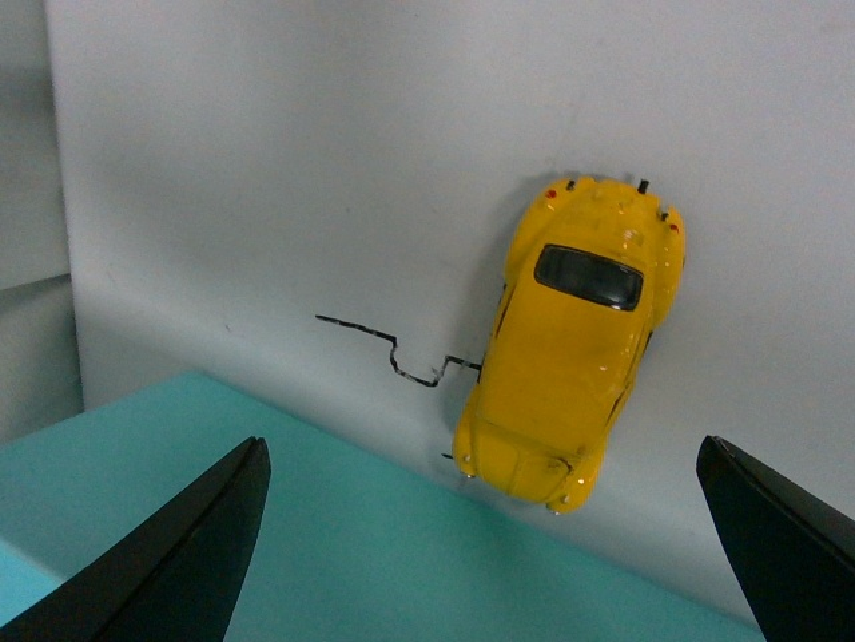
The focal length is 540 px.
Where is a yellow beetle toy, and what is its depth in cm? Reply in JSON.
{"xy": [575, 348], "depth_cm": 13.3}
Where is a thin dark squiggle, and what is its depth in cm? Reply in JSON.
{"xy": [389, 351], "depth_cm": 19.4}
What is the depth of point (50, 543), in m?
0.146
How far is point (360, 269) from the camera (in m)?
0.188
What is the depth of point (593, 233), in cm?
13.4
